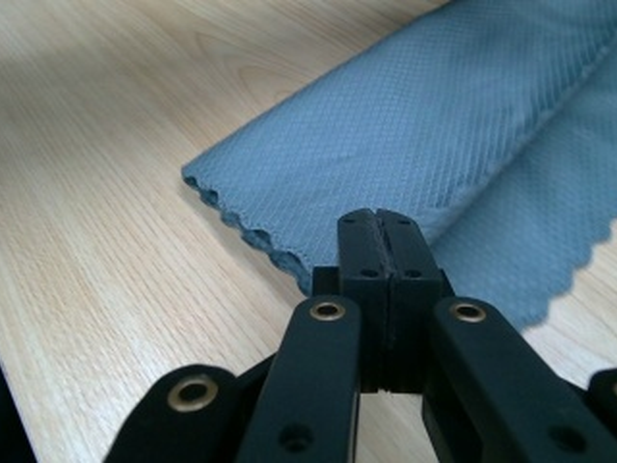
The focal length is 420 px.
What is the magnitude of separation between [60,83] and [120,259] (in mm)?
126

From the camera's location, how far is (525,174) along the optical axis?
0.501ft

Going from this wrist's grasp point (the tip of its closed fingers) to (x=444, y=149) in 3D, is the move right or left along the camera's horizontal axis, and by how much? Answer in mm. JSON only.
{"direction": "right", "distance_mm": 38}

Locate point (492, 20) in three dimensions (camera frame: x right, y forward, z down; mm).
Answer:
(96, 210, -110)

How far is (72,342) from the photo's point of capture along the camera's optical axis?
5.33 inches

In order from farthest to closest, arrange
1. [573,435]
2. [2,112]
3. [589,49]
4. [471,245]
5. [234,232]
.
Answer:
[2,112] > [589,49] > [234,232] > [471,245] > [573,435]

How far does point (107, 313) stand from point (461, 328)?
4.60 inches

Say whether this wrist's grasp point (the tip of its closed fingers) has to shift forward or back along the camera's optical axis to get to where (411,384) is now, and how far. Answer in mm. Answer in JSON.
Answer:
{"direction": "back", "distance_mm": 34}

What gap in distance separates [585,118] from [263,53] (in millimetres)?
155

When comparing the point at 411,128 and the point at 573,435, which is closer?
the point at 573,435

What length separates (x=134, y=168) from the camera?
178 mm

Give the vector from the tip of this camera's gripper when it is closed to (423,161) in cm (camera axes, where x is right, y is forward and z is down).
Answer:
(2.8, 4.9, -3.6)

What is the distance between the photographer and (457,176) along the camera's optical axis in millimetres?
155

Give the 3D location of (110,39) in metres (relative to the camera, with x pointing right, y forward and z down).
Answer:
(-0.111, 0.244, -0.109)

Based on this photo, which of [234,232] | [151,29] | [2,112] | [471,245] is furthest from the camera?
[151,29]

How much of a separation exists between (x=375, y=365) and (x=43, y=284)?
0.126 meters

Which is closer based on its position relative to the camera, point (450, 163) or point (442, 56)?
point (450, 163)

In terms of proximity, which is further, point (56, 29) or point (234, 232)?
point (56, 29)

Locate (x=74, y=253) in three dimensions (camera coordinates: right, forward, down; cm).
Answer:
(-8.4, 15.6, 0.8)

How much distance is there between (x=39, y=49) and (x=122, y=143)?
0.362 feet

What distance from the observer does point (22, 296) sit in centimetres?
14.8

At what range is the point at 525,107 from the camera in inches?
6.74

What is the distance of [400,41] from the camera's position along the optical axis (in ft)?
0.650

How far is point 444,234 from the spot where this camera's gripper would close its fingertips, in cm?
3.7

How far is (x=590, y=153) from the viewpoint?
155 mm

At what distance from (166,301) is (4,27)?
23.4 centimetres

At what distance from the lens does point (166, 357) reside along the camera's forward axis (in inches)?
5.06
